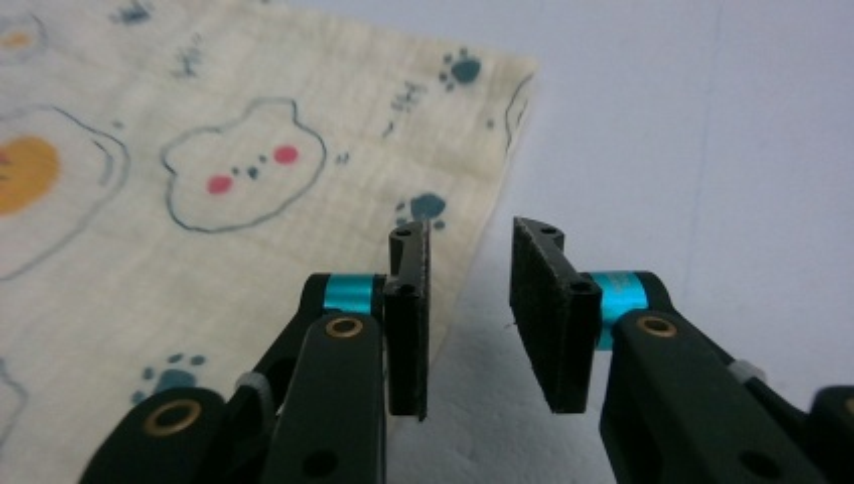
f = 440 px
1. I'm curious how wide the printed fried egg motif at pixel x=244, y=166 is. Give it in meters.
0.053m
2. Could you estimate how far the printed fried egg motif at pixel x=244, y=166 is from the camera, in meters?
0.146m
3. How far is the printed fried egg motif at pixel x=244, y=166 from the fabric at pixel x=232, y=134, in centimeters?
1.7cm
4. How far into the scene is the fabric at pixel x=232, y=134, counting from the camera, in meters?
0.153m
